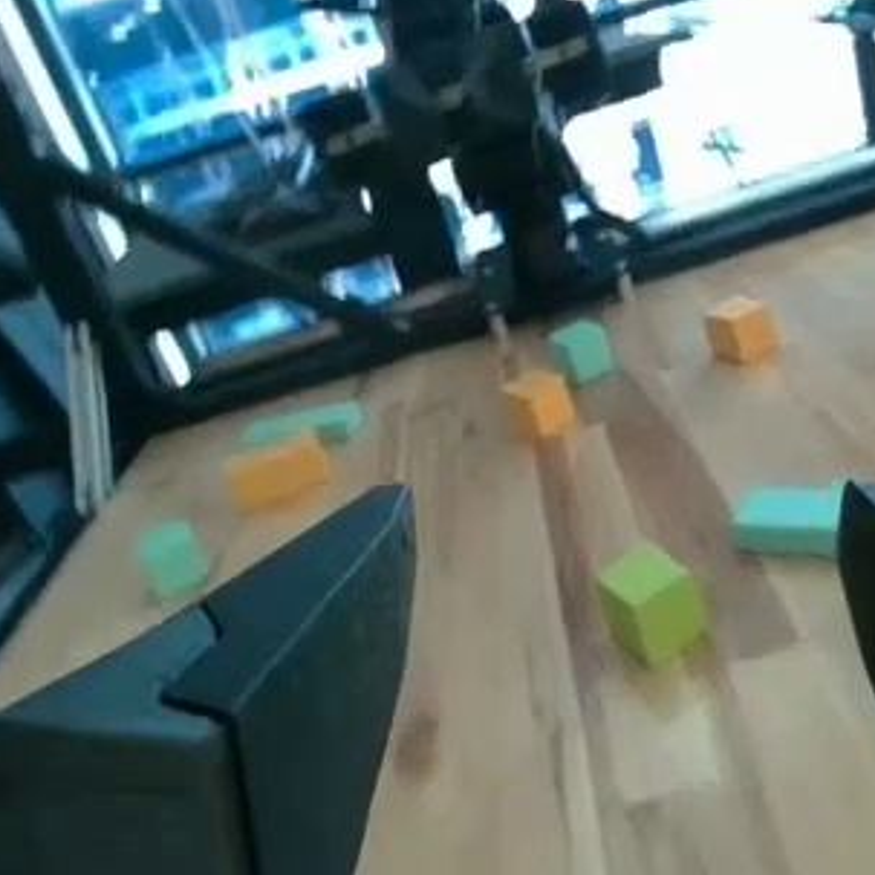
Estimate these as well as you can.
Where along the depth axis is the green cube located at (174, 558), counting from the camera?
52.6 cm.

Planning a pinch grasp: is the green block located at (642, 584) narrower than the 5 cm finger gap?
Yes.

